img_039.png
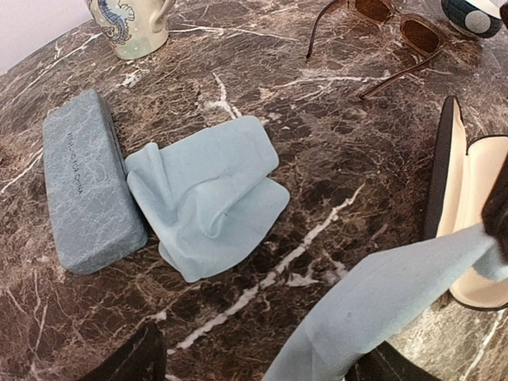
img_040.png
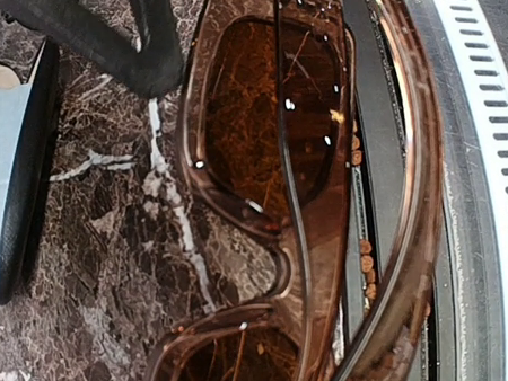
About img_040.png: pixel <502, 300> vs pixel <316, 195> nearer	pixel <316, 195>
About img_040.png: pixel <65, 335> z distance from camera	18.7cm
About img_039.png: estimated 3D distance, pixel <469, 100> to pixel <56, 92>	50.5cm
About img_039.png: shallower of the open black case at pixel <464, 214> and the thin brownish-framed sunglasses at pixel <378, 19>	the open black case
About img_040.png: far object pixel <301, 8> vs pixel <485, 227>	pixel <485, 227>
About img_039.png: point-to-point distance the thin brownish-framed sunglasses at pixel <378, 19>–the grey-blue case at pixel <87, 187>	39.7cm
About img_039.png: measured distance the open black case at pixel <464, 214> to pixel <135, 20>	35.9cm
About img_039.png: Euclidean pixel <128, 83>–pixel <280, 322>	27.4cm
